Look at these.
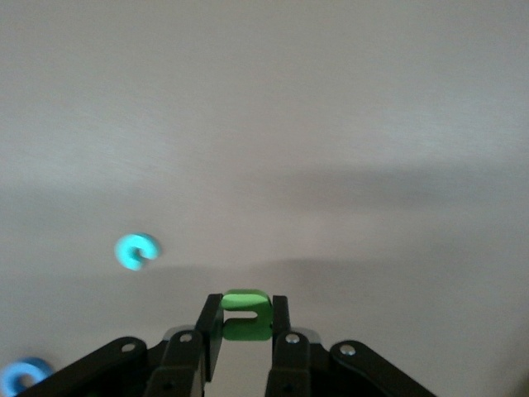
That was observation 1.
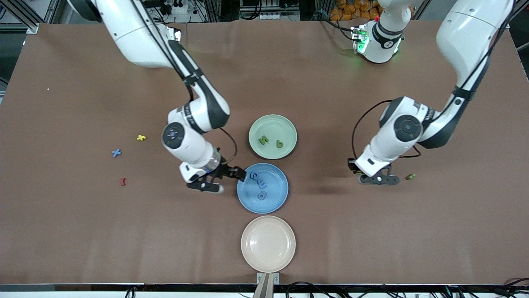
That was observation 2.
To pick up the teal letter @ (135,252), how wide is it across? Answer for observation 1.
3 cm
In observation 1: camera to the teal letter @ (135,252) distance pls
23 cm
